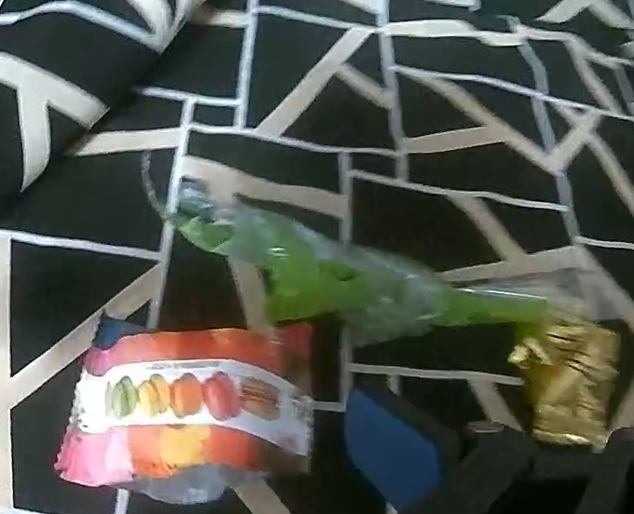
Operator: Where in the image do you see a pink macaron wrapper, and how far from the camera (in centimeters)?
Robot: column 187, row 422, 18.0 centimeters
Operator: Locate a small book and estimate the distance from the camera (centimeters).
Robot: not in the image
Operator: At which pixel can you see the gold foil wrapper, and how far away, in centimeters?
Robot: column 566, row 379, 23.1 centimeters
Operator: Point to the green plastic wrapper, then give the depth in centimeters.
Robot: column 323, row 276, 20.3 centimeters
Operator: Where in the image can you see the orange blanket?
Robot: not in this picture
